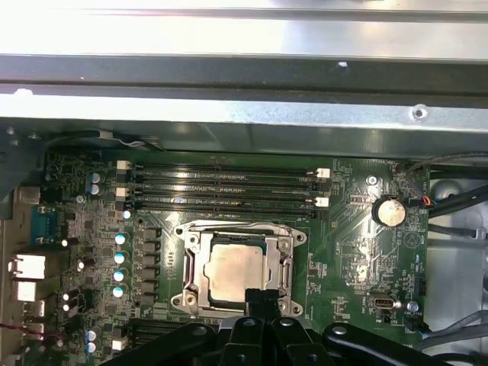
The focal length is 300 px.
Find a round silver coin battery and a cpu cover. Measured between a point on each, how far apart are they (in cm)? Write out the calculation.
Round silver coin battery: pixel (389, 212), depth ≈ 22.4 cm
Cpu cover: pixel (238, 229), depth ≈ 23.3 cm
Difference across the image ≈ 11.3 cm
Depth difference = 23.3 - 22.4 = 0.9 cm
Distance = sqrt(difference across the image^2 + depth difference^2) = sqrt(11.3^2 + 0.9^2) = 11.3 cm
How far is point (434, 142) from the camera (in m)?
0.17
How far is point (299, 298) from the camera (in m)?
0.23
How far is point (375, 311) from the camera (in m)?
0.23
